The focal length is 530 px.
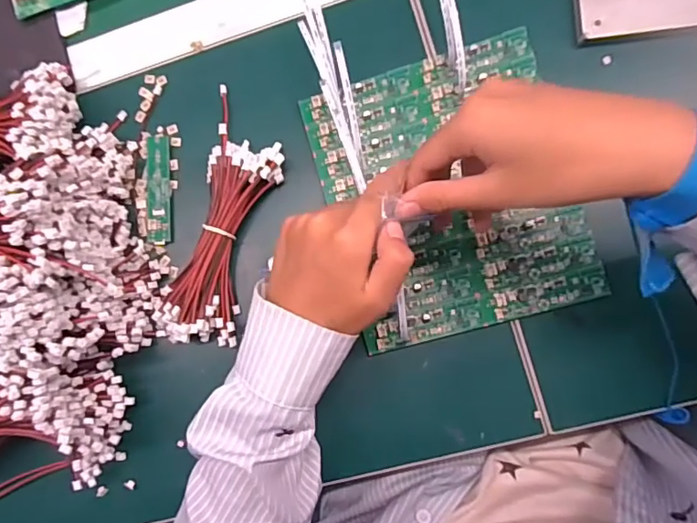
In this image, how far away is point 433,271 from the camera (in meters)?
0.40

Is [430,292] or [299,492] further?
[430,292]

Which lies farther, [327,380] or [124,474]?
[124,474]

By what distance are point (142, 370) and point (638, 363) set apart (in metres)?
0.35

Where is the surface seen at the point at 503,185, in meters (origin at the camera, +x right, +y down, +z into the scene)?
(0.073, -0.036, 0.274)

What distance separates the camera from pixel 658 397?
0.38 m

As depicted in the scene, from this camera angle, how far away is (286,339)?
0.31m

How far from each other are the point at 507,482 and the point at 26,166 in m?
0.47

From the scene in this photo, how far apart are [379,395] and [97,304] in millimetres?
215

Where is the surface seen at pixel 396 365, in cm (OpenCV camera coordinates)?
(3.3, 7.6, 39.3)

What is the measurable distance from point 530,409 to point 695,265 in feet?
0.45

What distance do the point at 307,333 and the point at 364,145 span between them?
0.537 ft

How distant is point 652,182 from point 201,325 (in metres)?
0.27

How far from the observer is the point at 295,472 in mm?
351

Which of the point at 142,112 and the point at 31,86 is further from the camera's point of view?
the point at 142,112

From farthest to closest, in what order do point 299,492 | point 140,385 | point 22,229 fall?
point 140,385, point 299,492, point 22,229

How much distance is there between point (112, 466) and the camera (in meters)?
0.38

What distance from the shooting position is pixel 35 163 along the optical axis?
317mm

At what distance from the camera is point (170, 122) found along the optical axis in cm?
41.0

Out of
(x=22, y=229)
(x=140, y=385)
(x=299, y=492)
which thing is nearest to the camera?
(x=22, y=229)

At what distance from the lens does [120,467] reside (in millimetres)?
379

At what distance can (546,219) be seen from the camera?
0.40 m

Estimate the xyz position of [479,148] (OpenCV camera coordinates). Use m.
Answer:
(0.061, -0.054, 0.270)
